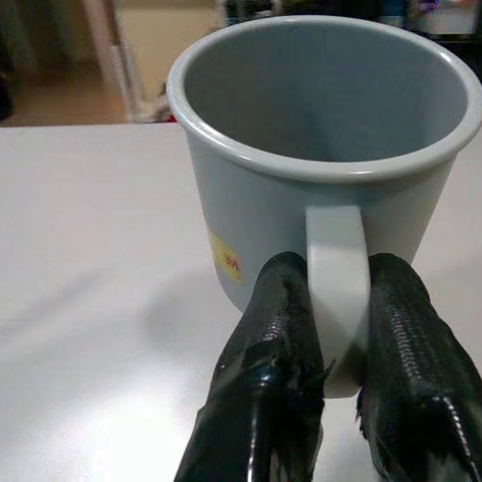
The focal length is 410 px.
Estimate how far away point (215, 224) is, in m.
0.123
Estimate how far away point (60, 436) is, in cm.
20.4
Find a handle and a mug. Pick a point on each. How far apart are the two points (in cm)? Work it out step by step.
Handle: pixel (336, 248), depth ~ 8.2 cm
Mug: pixel (327, 126), depth ~ 16.2 cm
Gap in the image plane ~ 4.7 cm
Depth gap = 16.2 - 8.2 = 8.0 cm
Distance = sqrt(gap in the image plane**2 + depth gap**2) = sqrt(4.7**2 + 8.0**2) = 9.3 cm
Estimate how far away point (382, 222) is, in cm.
9.7
